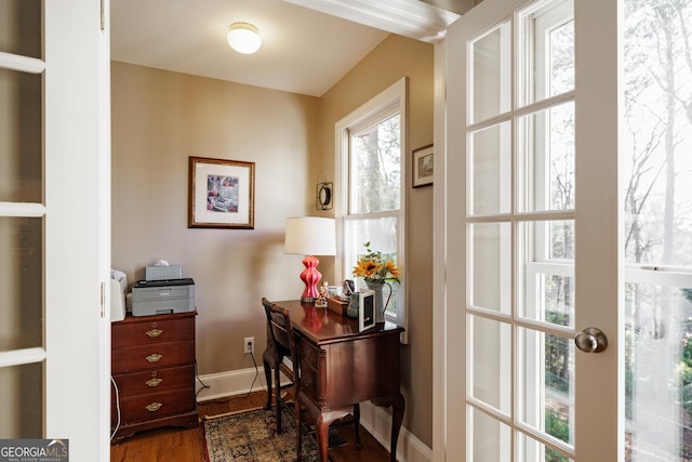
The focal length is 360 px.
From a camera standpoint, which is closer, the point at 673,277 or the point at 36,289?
the point at 36,289

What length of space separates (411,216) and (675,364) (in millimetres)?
1250

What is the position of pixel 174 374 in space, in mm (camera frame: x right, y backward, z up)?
(-1159, -2410, -972)

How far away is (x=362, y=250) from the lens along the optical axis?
2.73 m

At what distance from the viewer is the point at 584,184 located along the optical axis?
104 cm

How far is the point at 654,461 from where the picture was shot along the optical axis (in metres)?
1.14

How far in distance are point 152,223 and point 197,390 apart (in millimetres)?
1366

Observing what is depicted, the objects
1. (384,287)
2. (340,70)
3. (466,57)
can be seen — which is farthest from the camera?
(340,70)

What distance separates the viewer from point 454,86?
149 cm

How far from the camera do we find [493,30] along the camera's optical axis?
1.34 metres

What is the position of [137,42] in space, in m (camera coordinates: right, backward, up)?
(-1.40, -2.39, 1.26)

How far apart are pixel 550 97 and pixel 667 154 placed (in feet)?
1.29

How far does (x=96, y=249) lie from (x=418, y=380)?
5.38ft

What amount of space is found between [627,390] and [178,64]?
3.22 metres

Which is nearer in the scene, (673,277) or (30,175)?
(30,175)

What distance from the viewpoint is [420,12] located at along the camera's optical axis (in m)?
1.49

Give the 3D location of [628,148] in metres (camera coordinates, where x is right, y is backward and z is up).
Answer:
(0.95, -1.20, 0.28)

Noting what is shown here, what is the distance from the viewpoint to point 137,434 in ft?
7.66

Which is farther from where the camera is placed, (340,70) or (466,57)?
(340,70)

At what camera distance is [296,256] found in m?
3.26

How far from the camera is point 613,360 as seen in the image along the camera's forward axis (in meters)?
0.96

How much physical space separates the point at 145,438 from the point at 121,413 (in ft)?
0.74

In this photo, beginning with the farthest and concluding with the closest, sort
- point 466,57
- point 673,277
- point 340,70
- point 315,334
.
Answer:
point 340,70 → point 315,334 → point 466,57 → point 673,277
